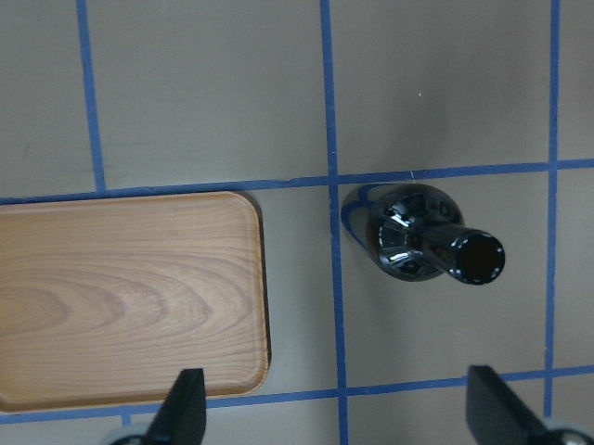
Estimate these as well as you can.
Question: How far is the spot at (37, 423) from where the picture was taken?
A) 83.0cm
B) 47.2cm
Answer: B

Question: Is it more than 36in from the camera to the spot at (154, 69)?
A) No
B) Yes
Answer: A

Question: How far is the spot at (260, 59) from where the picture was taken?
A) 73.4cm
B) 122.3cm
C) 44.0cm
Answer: C

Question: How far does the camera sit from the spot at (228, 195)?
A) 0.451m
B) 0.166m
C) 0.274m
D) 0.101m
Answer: A

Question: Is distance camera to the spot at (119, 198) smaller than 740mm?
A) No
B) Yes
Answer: B

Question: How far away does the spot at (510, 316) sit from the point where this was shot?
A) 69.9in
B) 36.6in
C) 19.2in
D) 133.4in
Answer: C

